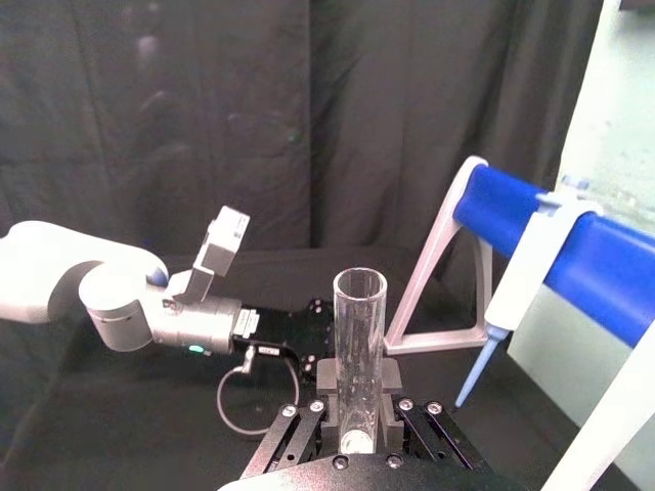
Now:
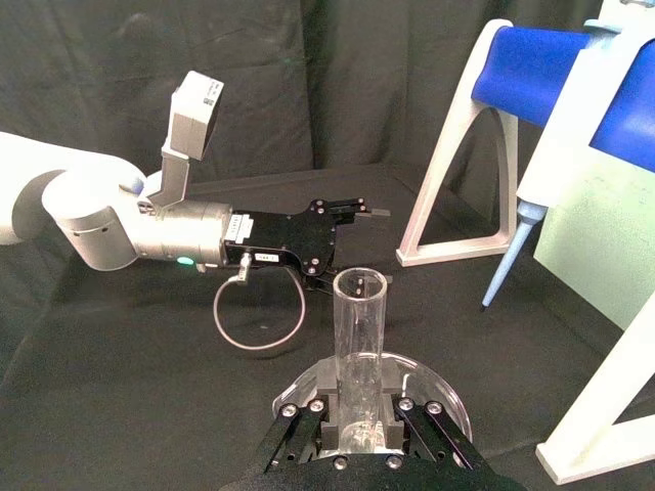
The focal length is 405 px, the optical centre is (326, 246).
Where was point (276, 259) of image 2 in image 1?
[277, 352]
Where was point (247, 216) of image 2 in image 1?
[254, 311]
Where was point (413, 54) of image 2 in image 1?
[406, 156]
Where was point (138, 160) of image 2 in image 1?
[151, 231]
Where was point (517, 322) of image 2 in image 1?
[488, 418]
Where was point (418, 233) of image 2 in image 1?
[403, 325]
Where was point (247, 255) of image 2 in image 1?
[251, 347]
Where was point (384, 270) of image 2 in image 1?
hidden
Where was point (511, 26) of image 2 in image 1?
[486, 164]
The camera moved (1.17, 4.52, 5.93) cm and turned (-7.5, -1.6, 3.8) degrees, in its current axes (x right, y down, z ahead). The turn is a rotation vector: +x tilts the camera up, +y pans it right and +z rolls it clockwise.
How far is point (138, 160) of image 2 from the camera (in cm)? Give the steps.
Same point in image 1: (151, 231)
Lens distortion: small
With the camera's turn undone = (151, 231) rotated by (7.5, 1.6, -3.8) degrees = (160, 189)
Parallax in y = 189 - 160 = 29 px
Pixels from centre = 189 - 246 = -57 px
Depth = (focal length * move down - pixels from centre * move ahead) / parallax = (405 * 4.52 - (-57) * 5.93) / 29 = (1830.6 - (-338.01)) / 29 = 2168.61 / 29 = 74.8 cm
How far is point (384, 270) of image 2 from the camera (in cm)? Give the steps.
Same point in image 1: hidden, so can't triangulate
Depth by eye ≈ 51.1 cm
